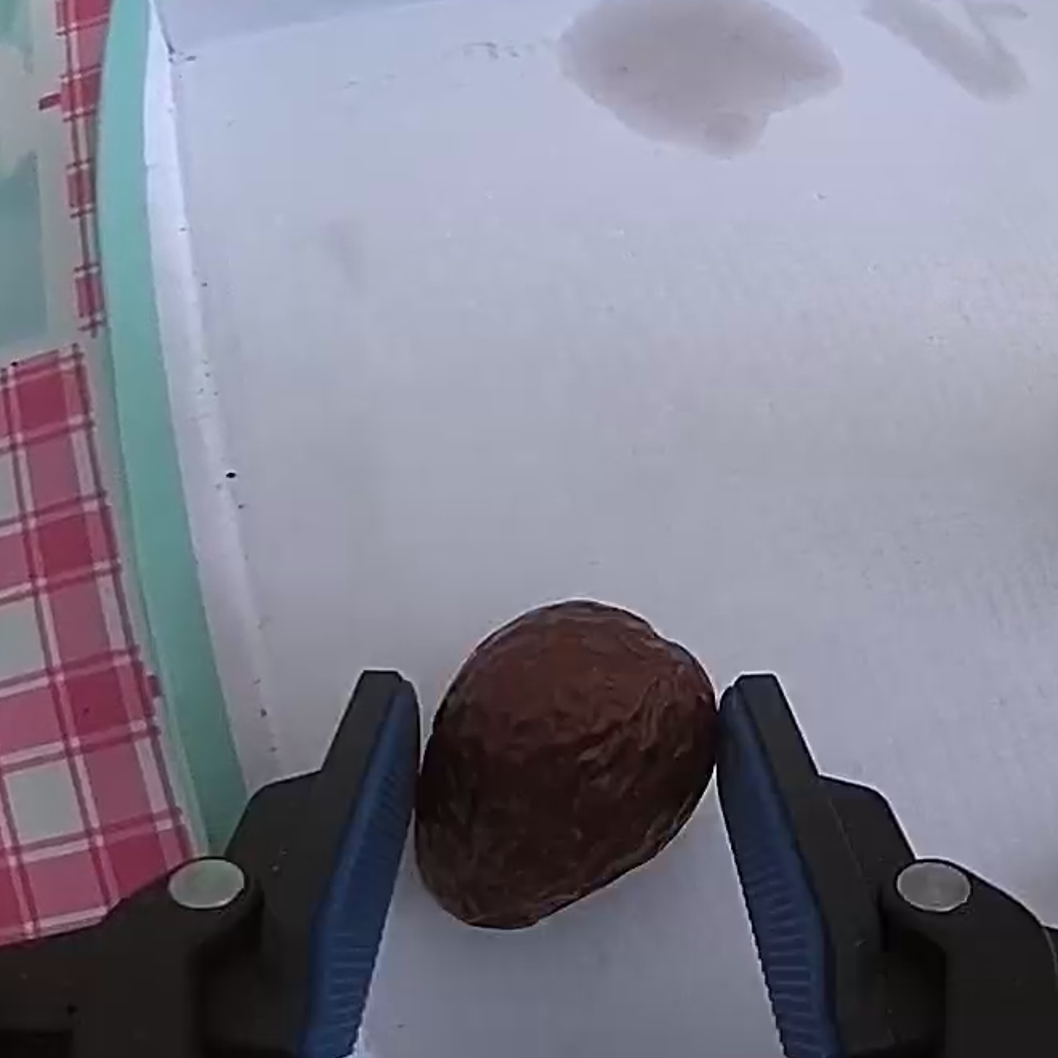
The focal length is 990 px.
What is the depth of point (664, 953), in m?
0.129
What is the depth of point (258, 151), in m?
0.174
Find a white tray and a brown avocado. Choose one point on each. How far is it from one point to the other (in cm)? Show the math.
White tray: at (860, 306), depth: about 17.5 cm
Brown avocado: at (565, 762), depth: about 10.9 cm
Offset in the image plane: about 8.3 cm
Depth offset = 17.5 - 10.9 = 6.6 cm
Total distance = sqrt(offset in the image plane^2 + depth offset^2) = sqrt(8.3^2 + 6.6^2) = 10.6 cm
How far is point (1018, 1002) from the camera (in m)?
0.061
